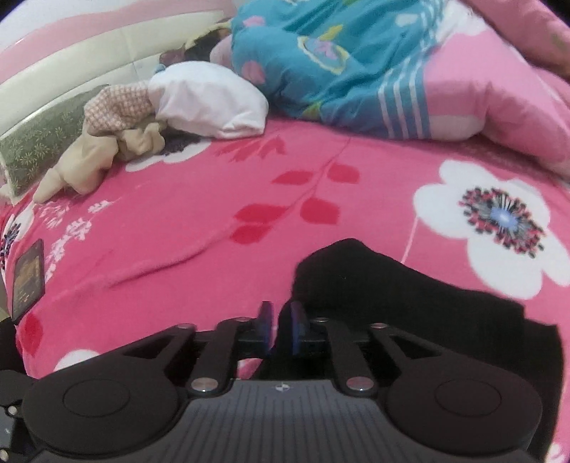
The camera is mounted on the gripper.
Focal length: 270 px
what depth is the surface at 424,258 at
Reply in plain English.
The surface at 424,258 appears at a camera distance of 22.8 cm.
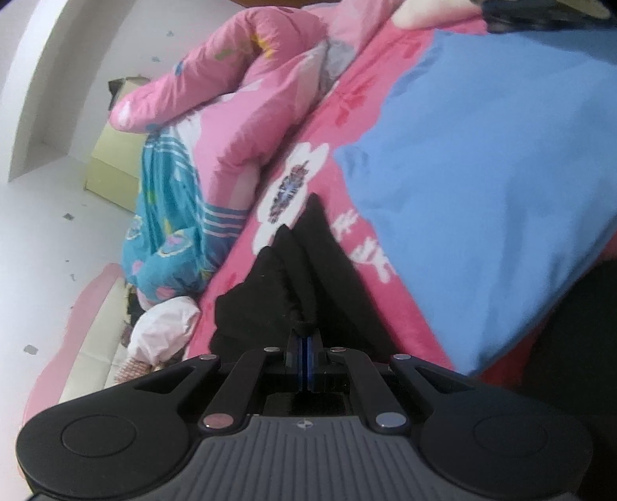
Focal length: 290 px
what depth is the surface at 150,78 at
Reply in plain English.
The surface at 150,78 appears at a camera distance of 198.6 cm.
